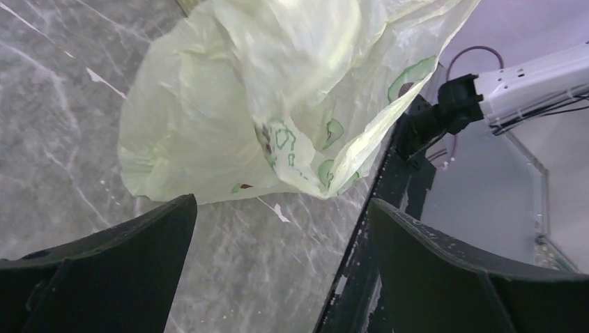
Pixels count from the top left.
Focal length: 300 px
(1) Distance from camera to the surface at (58, 205): does it exceed 70 cm? Yes or no?
Solution: no
(2) Is the surface at (266, 242) nearer to the camera than the surface at (164, 284), or the other way round? Use a full sentence.
Solution: For the surface at (164, 284) versus the surface at (266, 242), closer to the camera is the surface at (164, 284).
(3) Depth to the surface at (516, 26), please. Use a full sentence.
Solution: The range from the camera to the surface at (516, 26) is 68.6 cm.
(4) camera to the surface at (109, 159) distance pls
Use a full sentence.
Solution: The range from the camera to the surface at (109, 159) is 34.7 cm.
(5) Estimate the distance between the camera and the surface at (417, 233). Use a full sentence.
Solution: The z-distance from the camera to the surface at (417, 233) is 9.7 cm.
(6) Please verify whether the lens is less than 100 cm from the surface at (401, 143). Yes or no?
Solution: yes
